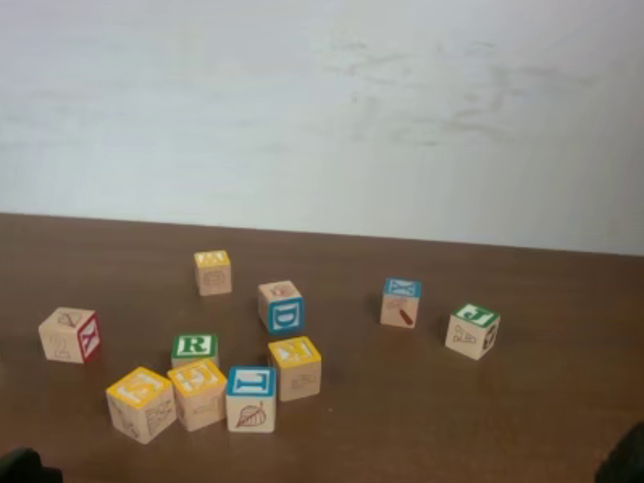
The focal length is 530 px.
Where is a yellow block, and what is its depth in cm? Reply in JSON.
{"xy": [296, 352], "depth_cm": 36.9}
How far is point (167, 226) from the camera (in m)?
0.647
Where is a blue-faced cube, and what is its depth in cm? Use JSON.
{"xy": [252, 380], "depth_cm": 34.0}
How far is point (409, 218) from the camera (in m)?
0.623
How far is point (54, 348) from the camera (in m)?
0.399
